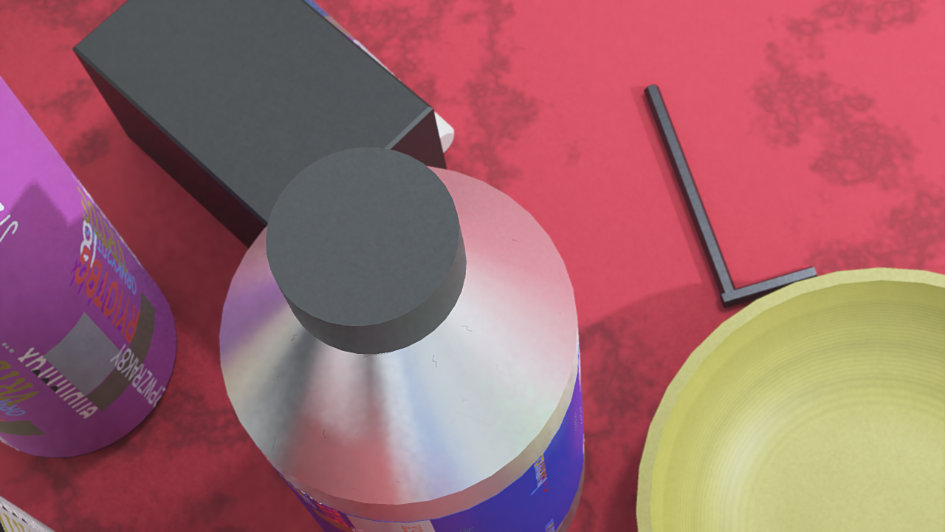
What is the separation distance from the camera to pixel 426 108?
33.8 centimetres

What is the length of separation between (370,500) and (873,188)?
0.176 metres

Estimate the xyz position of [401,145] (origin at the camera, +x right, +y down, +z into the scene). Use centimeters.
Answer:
(-1.6, -2.7, 33.9)

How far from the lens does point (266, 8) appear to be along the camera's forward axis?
1.155 ft

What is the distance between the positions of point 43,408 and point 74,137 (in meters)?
0.097

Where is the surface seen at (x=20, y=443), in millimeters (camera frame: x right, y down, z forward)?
(-105, 41, 349)

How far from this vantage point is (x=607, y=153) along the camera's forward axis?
382 millimetres

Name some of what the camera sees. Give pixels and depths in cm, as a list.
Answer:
- hex key (703,219): 36.9 cm

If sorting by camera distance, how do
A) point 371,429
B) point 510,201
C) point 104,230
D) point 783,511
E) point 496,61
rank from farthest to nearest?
point 496,61 > point 783,511 > point 104,230 > point 510,201 > point 371,429

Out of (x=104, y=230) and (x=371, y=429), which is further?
(x=104, y=230)

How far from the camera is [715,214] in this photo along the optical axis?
374mm

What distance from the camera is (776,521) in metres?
0.339

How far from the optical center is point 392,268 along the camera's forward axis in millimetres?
227

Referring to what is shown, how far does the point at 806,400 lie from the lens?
1.140 ft

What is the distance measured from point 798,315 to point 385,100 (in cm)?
10.6

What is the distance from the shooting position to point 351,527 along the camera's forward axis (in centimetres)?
28.1

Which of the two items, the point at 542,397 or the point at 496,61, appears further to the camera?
the point at 496,61

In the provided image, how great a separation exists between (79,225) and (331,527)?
0.079 metres
